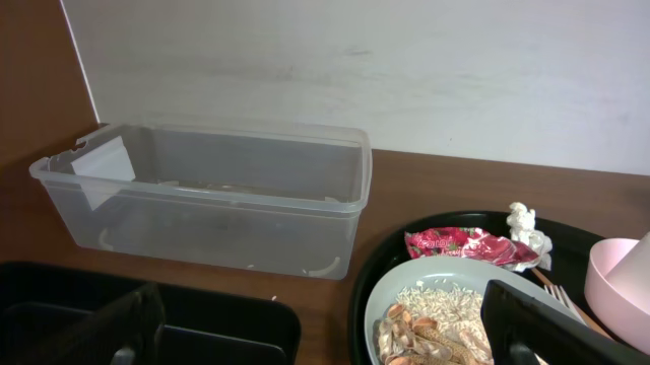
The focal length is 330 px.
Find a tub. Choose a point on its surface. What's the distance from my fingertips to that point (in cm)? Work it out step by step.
Where the fingertips would meet: at (322, 300), depth ≈ 9.5 cm
Tub: at (212, 193), depth ≈ 28.4 cm
Ahead = object depth - fingertip depth = 28.4 - 9.5 = 18.9 cm
Right of the fingertips ≈ -9.6 cm
Down from the fingertips ≈ -2.5 cm
Distance = sqrt(ahead^2 + right^2 + down^2) = sqrt(18.9^2 + (-9.6)^2 + (-2.5)^2) = 21.3 cm
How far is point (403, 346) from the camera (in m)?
0.25
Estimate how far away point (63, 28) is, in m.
0.57
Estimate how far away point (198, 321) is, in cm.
26.8
